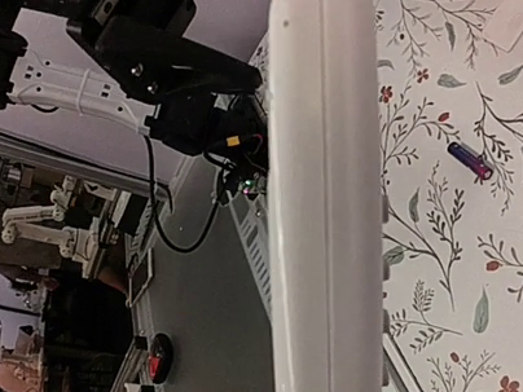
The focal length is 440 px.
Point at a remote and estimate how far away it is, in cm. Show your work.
Position in the image: (324, 215)
Edge pixels: (269, 243), (381, 241)
Span in the image = sqrt((381 - 269)^2 + (243 - 241)^2) = 112 px
Physical span: about 1.6 cm
Depth = focal length * physical span / span in the image = 440 * 1.6 / 112 = 6.3 cm
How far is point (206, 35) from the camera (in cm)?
71.1
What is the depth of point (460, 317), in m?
0.296
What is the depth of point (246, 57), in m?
0.757
